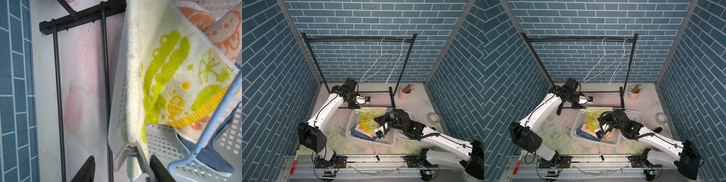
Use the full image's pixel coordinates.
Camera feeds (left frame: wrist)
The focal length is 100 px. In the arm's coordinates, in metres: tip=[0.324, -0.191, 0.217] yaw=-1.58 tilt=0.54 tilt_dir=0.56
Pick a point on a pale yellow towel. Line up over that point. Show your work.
Pale yellow towel: pixel (161, 71)
Where the gripper would land: (144, 116)
Offset right in the picture ≈ 0.040 m
Offset up in the picture ≈ 0.094 m
Picture right, in the arm's axes = (cos(yaw), sin(yaw)) = (cos(-1.58), sin(-1.58)) = (-0.009, -1.000)
Picture up, in the arm's axes = (-sin(yaw), cos(yaw)) = (1.000, -0.009)
Move = offset right × picture right + offset up × picture up = 0.040 × (-0.009, -1.000) + 0.094 × (1.000, -0.009) = (0.094, -0.041) m
New position = tip + move = (0.324, -0.191) + (0.094, -0.041) = (0.418, -0.232) m
Distance to move = √(0.094² + (-0.041)²) = 0.103 m
Lined up before the move (within 0.02 m)? 0.103 ≥ 0.02, so no
